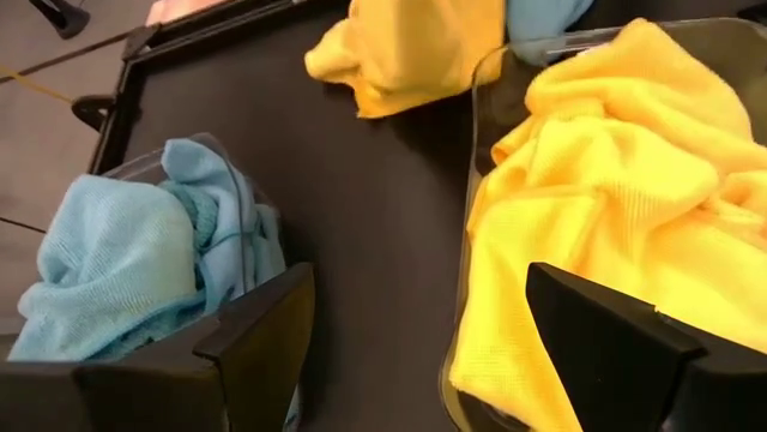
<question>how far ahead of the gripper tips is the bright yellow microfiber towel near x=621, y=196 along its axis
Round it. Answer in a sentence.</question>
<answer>It's 7 centimetres.</answer>
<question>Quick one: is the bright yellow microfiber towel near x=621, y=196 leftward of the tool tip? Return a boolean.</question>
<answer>false</answer>
